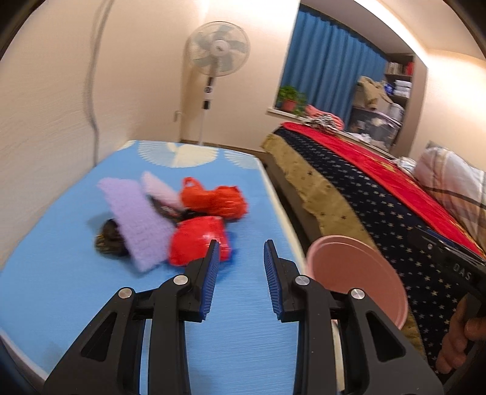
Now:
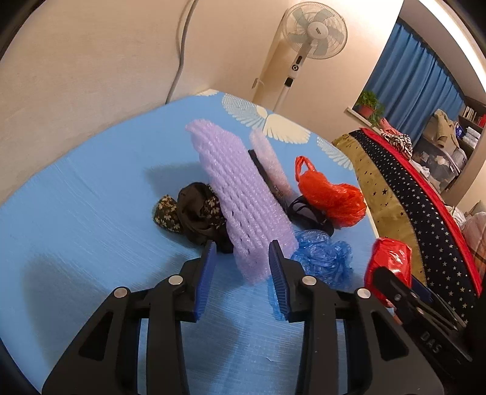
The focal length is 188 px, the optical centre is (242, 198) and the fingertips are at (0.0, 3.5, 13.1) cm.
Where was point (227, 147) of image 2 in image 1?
[119, 192]
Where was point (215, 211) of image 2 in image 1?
[119, 234]
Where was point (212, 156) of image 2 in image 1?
[110, 200]
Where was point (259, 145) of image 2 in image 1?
[147, 182]
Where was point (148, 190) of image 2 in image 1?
[89, 232]
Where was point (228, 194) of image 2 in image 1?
[122, 221]
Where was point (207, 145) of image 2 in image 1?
[107, 194]
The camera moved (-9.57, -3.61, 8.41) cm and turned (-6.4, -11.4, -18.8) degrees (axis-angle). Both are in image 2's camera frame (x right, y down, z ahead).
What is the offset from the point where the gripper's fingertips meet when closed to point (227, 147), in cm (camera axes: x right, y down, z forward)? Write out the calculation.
Same point in image 1: (119, 192)
Lens distortion: too large to triangulate
Depth by eye: about 15.2 cm
Right of the camera = (x - centre x) * depth / focal length = (227 - 242) * 15.2 / 188 = -1.2 cm
Down from the camera = (y - centre y) * depth / focal length = (147 - 198) * 15.2 / 188 = -4.1 cm
From the fingertips = (right, down, depth) - fingertips = (-1.2, -4.1, 15.2) - (0.0, 3.5, 13.1) = (-1.2, -7.6, 2.1) cm
Between the fingers? no
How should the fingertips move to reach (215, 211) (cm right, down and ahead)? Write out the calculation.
Same point in image 1: (119, 234)
Lens distortion: too large to triangulate
Depth by eye: about 14.6 cm
Right of the camera = (x - centre x) * depth / focal length = (215 - 242) * 14.6 / 188 = -2.1 cm
Down from the camera = (y - centre y) * depth / focal length = (211 - 198) * 14.6 / 188 = 1.0 cm
From the fingertips = (right, down, depth) - fingertips = (-2.1, 1.0, 14.6) - (0.0, 3.5, 13.1) = (-2.1, -2.5, 1.5) cm
Between the fingers? no
